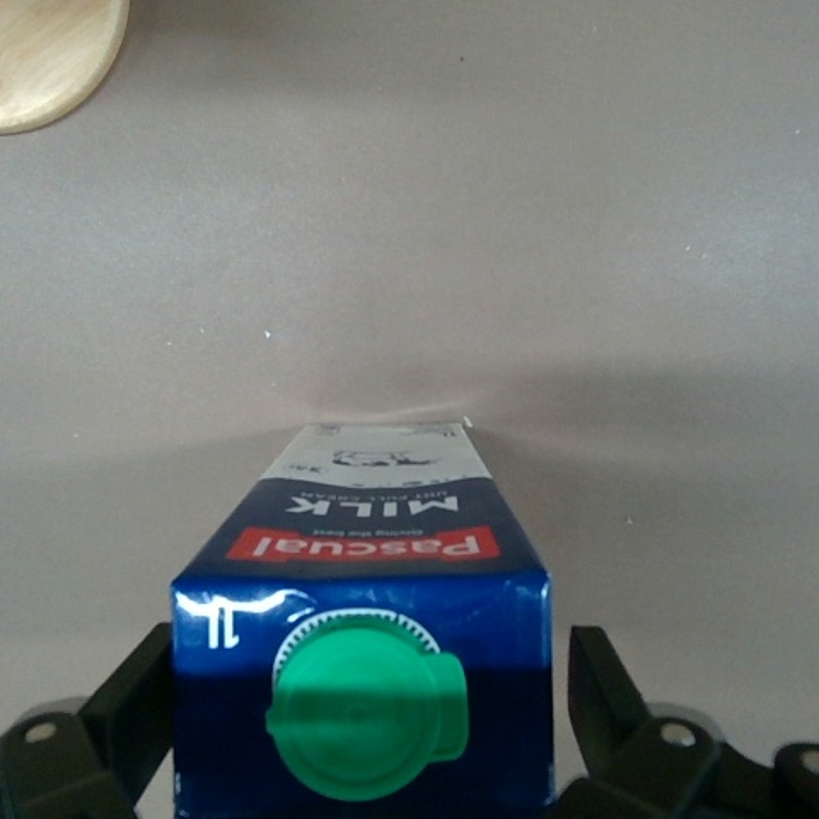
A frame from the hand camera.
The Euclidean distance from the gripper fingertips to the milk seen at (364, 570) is 0.048 metres.
